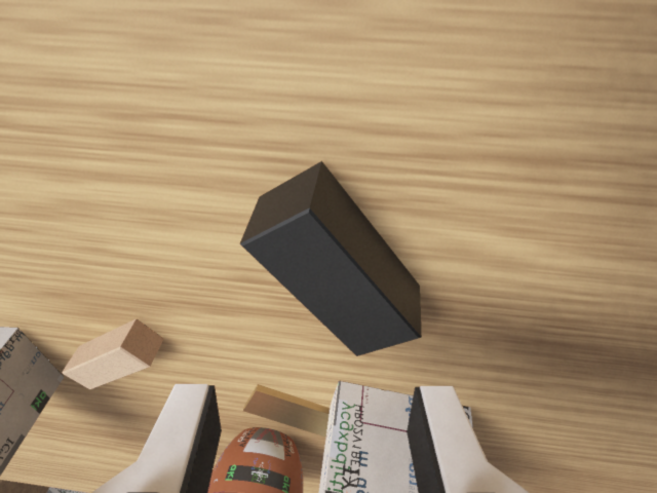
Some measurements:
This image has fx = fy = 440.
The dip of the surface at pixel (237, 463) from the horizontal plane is 83°.
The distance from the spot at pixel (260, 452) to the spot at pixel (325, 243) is 0.19 metres.
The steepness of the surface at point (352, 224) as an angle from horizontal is 90°.
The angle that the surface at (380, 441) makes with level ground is 90°.
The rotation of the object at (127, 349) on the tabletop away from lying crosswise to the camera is 36°.
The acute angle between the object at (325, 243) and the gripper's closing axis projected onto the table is 53°.
